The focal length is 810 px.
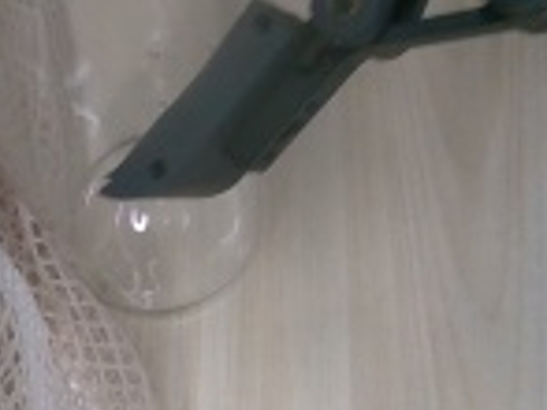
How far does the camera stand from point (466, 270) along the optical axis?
0.231 meters

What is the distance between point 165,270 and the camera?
0.703ft

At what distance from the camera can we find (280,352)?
221mm

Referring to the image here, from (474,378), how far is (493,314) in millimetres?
18

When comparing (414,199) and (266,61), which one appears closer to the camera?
(266,61)

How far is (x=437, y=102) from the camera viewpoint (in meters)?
0.250

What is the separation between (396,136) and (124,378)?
10.6 centimetres

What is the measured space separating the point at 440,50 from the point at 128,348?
0.131m

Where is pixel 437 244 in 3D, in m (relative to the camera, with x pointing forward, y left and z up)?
(0.233, -0.045, -0.011)

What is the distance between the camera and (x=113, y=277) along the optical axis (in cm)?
21.3

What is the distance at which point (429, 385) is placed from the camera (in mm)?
219

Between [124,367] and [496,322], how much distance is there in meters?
0.101

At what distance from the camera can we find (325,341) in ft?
0.730

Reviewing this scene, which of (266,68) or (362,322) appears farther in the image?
(362,322)

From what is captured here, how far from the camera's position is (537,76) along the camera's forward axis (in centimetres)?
25.3

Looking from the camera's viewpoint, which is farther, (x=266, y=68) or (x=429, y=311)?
(x=429, y=311)

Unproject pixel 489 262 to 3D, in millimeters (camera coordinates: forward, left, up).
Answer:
(231, -59, -16)

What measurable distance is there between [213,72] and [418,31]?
30 millimetres

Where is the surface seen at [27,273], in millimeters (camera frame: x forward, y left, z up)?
(220, 69, -19)

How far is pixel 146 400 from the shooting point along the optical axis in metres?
0.212

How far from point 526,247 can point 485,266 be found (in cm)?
1.3
